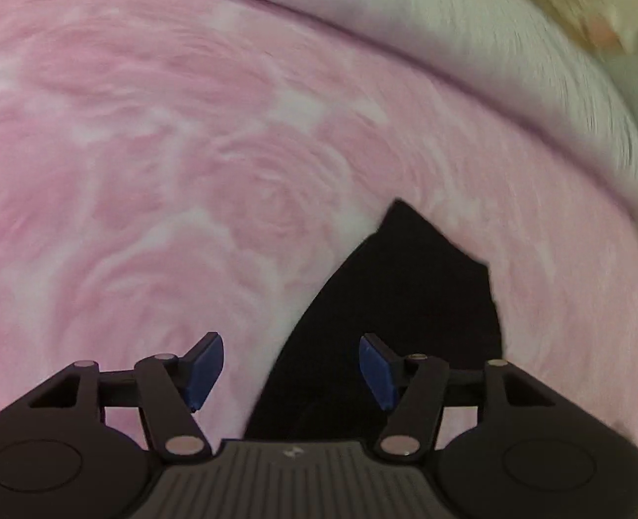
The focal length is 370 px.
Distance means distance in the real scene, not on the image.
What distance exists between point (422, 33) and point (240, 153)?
1.036 feet

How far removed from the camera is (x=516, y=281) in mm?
333

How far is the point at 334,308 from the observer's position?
22.8 cm

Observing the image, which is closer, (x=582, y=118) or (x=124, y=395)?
(x=124, y=395)

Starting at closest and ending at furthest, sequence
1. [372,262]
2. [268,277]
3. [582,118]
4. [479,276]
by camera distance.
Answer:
[268,277], [372,262], [479,276], [582,118]

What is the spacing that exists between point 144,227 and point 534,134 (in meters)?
0.627

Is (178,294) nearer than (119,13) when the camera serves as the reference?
Yes

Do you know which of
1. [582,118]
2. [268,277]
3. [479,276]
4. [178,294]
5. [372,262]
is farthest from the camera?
[582,118]

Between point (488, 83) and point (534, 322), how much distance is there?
341 mm

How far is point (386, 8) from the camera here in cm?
36.0

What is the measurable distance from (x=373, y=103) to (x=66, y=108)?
0.900ft

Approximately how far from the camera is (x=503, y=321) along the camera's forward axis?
0.300 m

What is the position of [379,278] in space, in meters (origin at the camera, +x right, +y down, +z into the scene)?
(0.042, 0.013, 0.253)

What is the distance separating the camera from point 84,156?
0.616ft

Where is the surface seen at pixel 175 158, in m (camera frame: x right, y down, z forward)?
(-0.091, -0.065, 0.217)

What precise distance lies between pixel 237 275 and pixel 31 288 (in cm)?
11.8

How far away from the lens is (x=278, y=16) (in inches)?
13.38

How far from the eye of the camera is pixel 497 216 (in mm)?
360

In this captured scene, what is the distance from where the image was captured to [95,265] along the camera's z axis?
0.170 meters

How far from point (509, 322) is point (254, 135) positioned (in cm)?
27.1

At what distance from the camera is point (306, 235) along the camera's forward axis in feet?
0.785

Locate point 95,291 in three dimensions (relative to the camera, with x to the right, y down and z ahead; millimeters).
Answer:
(-115, 17, 165)

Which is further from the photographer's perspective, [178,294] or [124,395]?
[178,294]
